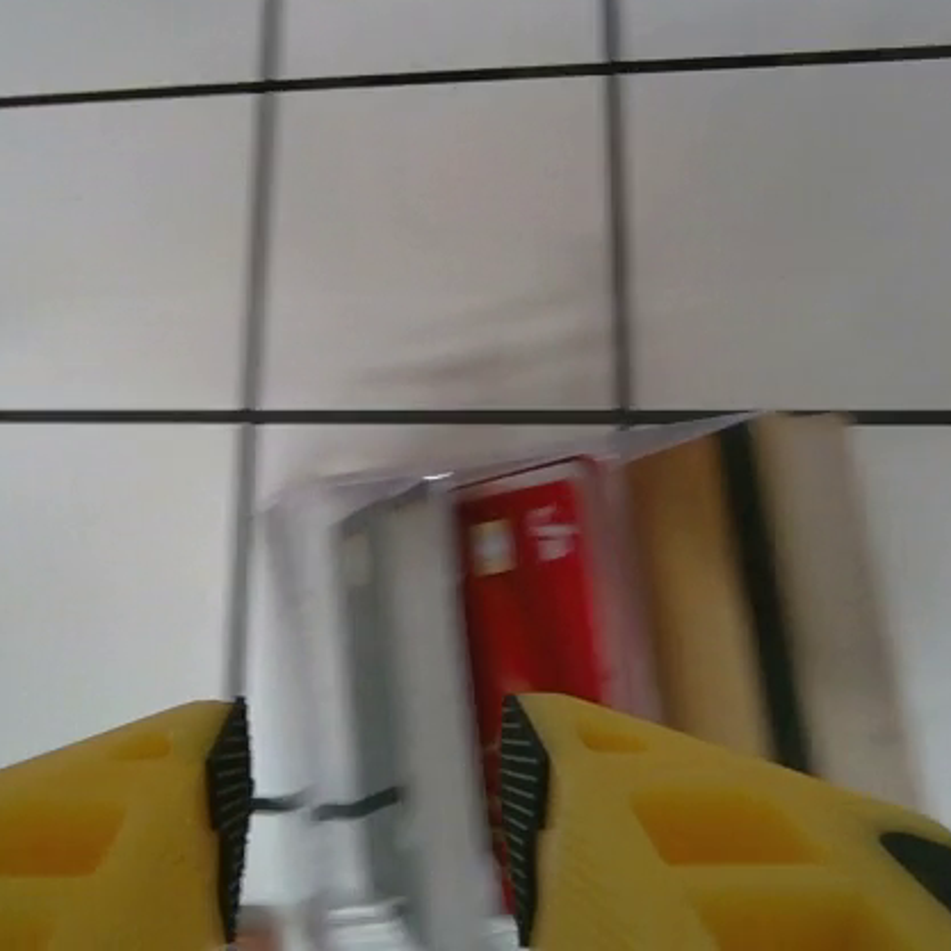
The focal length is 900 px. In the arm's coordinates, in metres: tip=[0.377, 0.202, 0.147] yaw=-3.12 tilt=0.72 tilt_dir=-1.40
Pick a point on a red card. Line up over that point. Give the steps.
Red card: at (534, 610)
Where the gripper would land: (430, 694)
Error right in the picture ≈ 0.020 m
Error up in the picture ≈ 0.016 m
Picture right, in the arm's axes = (cos(yaw), sin(yaw)) = (cos(-3.12), sin(-3.12)) = (-1.000, -0.022)
Picture up, in the arm's axes = (-sin(yaw), cos(yaw)) = (0.022, -1.000)
Move = error right × picture right + error up × picture up = 0.020 × (-1.000, -0.022) + 0.016 × (0.022, -1.000) = (-0.020, -0.016) m
Target = tip + move = (0.377, 0.202) + (-0.020, -0.016) = (0.357, 0.186) m
Distance to move = √((-0.020)² + (-0.016)²) = 0.026 m
Lined up before moving (within 0.02 m)? 0.026 ≥ 0.02, so no
